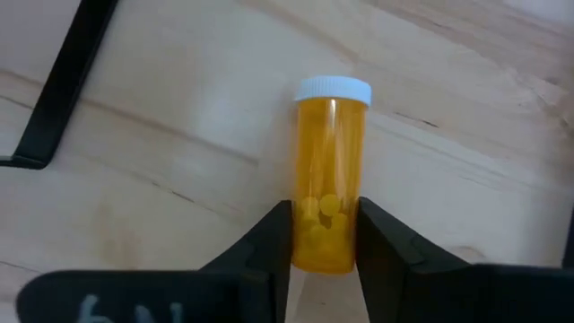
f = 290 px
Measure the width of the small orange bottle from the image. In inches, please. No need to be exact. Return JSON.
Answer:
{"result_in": 1}
